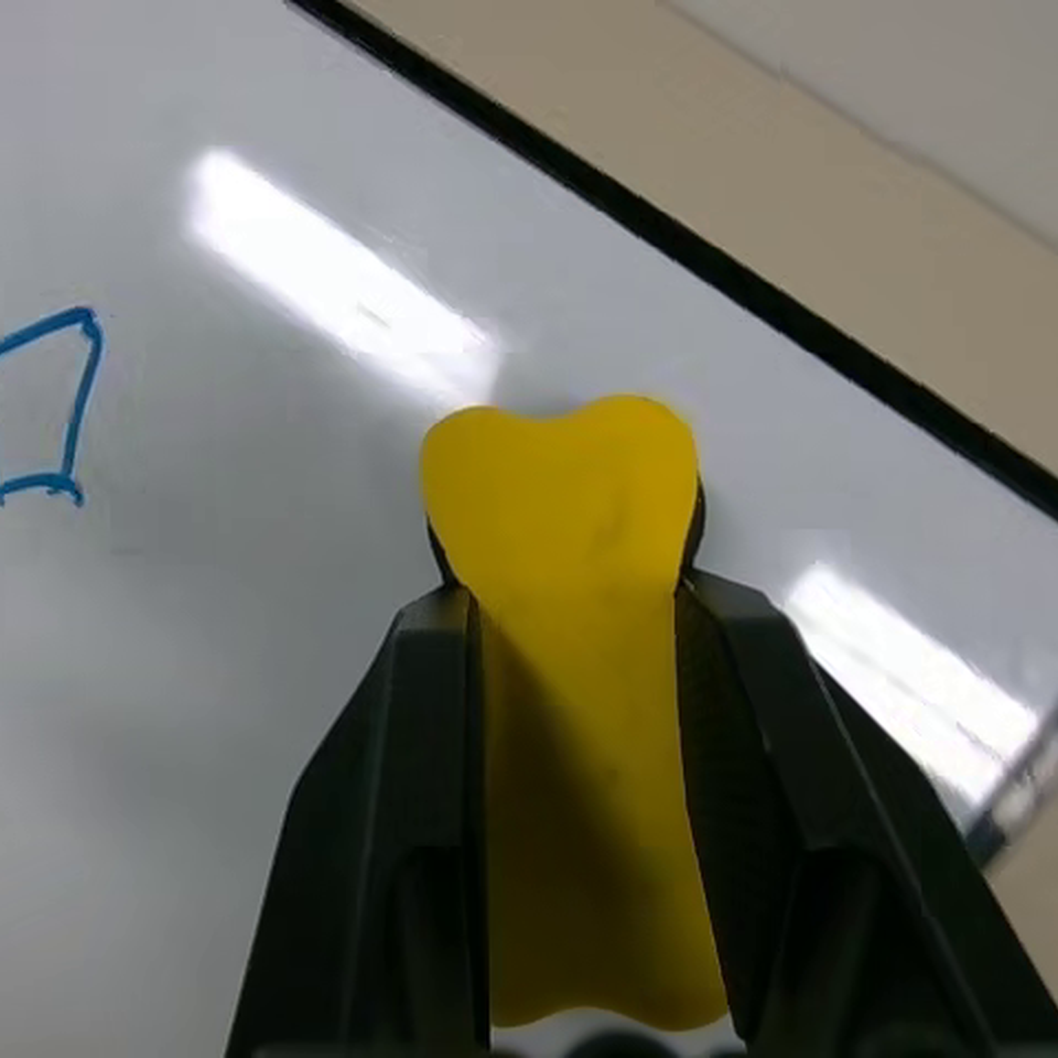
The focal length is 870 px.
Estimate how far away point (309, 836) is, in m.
0.064
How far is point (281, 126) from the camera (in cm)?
13.1
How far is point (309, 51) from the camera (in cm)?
13.1
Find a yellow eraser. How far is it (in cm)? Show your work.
Location: (569, 664)
Opposite edges: (555, 416), (609, 1007)
Size in pixels = √((609 − 555)² + (1007 − 416)²) = 593 px
Actual size ≈ 6.3 cm
Depth = focal length × actual size ÷ size in pixels = 870 × 6.3 ÷ 593 = 9.2 cm
